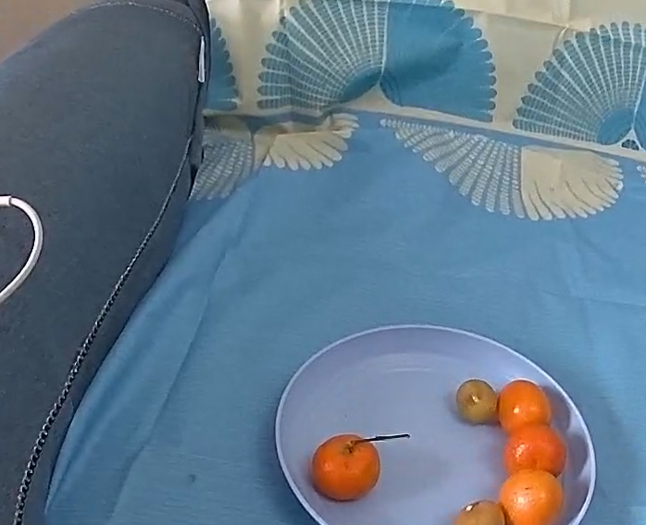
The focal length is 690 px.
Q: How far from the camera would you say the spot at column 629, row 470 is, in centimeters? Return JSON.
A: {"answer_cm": 40.0}
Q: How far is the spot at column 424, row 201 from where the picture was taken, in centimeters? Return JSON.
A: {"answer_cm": 63.5}
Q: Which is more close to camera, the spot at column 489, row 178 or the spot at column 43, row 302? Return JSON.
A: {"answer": "spot at column 43, row 302"}
